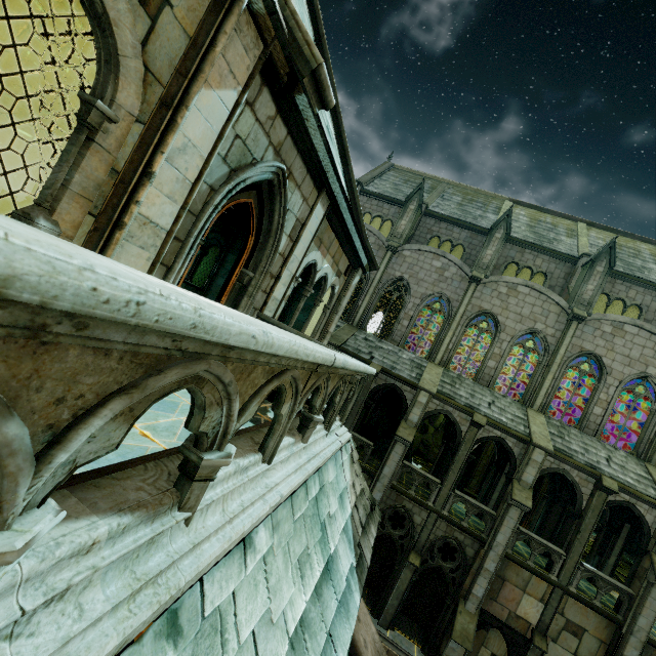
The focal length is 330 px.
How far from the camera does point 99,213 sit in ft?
9.75

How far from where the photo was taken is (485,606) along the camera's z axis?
1594 cm

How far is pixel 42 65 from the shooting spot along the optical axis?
11625mm

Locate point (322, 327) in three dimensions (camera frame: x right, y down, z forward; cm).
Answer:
(-17, -2, 1005)

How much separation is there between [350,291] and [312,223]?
14.2ft

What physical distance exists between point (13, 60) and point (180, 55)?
13.7 m

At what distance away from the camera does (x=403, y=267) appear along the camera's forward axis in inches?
897

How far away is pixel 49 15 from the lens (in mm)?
11266

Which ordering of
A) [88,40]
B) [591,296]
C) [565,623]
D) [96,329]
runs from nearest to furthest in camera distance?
[96,329] → [88,40] → [565,623] → [591,296]

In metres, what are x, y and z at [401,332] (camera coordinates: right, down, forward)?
(4.94, 0.31, 22.12)

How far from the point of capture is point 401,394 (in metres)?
18.8

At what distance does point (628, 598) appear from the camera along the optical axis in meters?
14.7

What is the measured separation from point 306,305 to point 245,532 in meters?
7.08

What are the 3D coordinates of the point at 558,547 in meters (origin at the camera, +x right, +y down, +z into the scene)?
(11.02, 10.53, 15.70)

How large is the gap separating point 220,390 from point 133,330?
70 centimetres

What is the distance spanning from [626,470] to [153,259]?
894 inches

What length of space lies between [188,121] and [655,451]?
25.1m

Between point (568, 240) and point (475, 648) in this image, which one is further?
point (568, 240)

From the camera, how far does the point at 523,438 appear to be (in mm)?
16781

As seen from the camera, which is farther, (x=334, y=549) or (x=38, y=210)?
(x=334, y=549)

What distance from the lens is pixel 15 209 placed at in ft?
8.29

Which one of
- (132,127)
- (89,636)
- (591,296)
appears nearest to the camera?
(89,636)

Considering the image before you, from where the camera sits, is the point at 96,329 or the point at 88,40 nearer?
the point at 96,329
